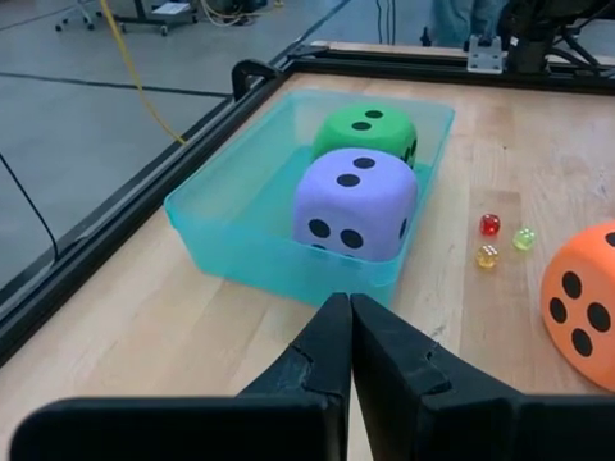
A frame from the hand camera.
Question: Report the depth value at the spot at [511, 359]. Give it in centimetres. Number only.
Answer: 27.3

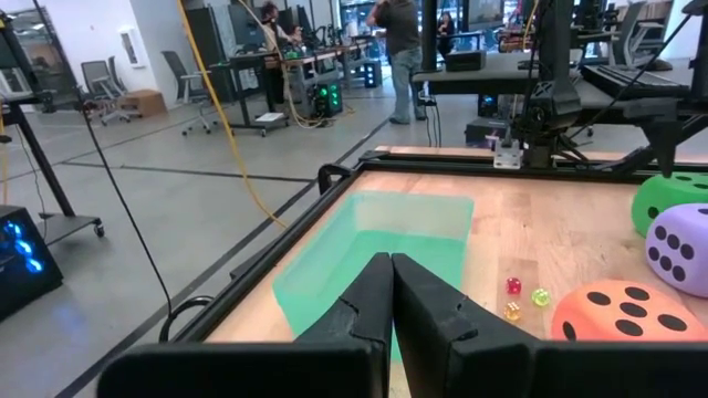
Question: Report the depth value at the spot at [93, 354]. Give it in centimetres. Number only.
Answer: 150.5

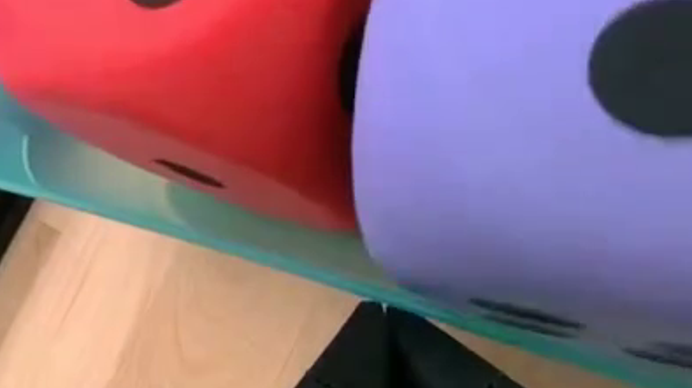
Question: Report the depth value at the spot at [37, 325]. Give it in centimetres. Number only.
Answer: 18.1

